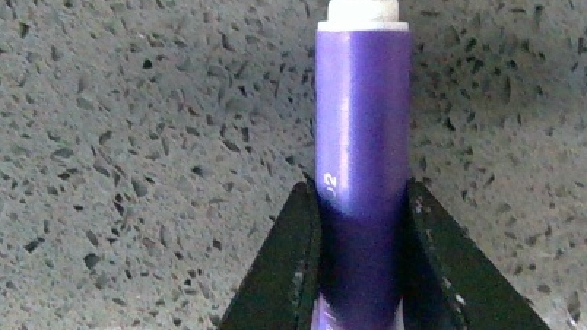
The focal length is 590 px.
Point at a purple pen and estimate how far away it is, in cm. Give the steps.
Position in the image: (364, 44)
Edges: (321, 208), (402, 210)
Span in the image = √((402 - 321)² + (210 - 208)²) = 81 px
Real span ≈ 1.3 cm
Distance from the camera = focal length · real span / span in the image = 590 · 1.3 / 81 = 9.5 cm
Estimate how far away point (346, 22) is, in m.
0.09
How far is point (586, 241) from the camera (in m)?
0.10
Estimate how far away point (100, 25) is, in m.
0.10
